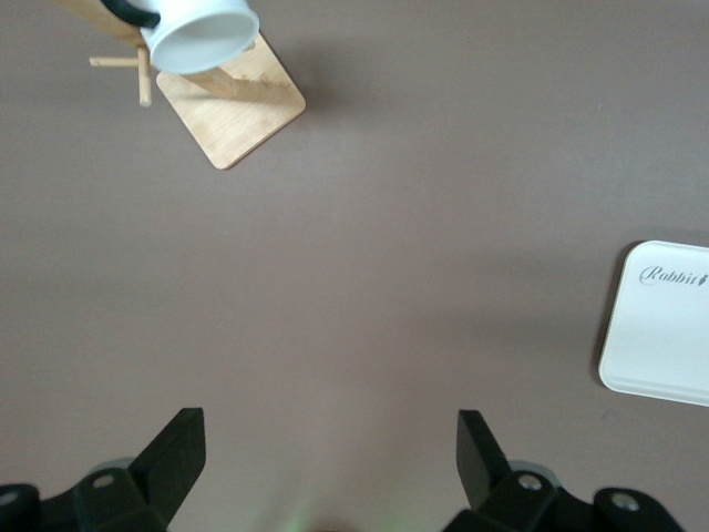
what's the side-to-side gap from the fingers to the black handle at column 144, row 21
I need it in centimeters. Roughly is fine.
14cm left
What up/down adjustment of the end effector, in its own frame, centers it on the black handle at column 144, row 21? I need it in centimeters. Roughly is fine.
22cm up
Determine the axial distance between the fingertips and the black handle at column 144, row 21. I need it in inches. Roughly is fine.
6in
